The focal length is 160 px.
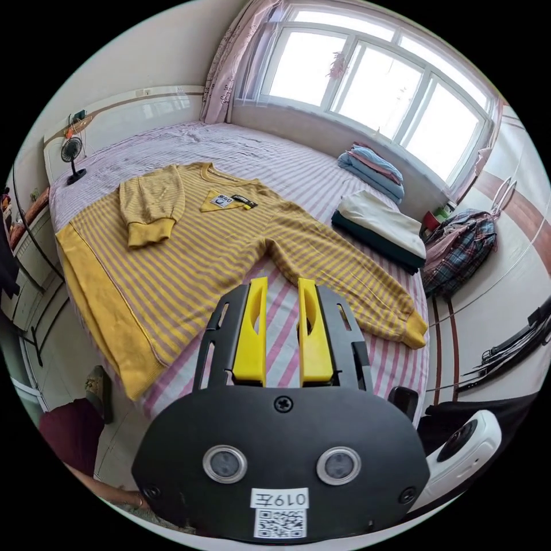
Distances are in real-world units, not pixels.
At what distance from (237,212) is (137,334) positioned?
40.8 cm

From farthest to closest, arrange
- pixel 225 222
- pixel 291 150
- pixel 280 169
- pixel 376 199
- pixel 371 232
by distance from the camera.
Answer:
pixel 291 150
pixel 280 169
pixel 376 199
pixel 371 232
pixel 225 222

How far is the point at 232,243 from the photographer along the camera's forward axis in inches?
14.80

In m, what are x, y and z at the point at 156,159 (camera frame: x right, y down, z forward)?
(-0.721, -0.711, 0.639)

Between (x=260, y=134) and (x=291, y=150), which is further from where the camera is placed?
(x=260, y=134)

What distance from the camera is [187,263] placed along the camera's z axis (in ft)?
1.047

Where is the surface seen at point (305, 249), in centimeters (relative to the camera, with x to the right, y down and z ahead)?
(7.3, -7.6, 41.9)

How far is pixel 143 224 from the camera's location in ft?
1.062

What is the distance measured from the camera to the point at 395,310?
350 millimetres

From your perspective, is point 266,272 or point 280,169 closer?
point 266,272

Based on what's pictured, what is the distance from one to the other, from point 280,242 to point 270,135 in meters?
1.842

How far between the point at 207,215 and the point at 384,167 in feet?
4.672

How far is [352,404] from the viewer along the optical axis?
0.043 meters

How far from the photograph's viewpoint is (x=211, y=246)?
362 mm

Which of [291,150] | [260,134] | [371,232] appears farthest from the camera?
[260,134]

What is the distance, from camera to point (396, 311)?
0.347 meters

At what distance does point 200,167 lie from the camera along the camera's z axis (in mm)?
582

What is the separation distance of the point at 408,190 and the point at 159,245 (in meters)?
2.214

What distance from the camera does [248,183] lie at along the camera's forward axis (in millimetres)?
565

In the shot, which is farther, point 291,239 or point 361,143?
point 361,143

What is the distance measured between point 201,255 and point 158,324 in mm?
177

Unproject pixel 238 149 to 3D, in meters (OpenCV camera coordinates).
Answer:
(-0.263, -0.868, 0.868)

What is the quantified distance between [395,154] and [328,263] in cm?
182.6
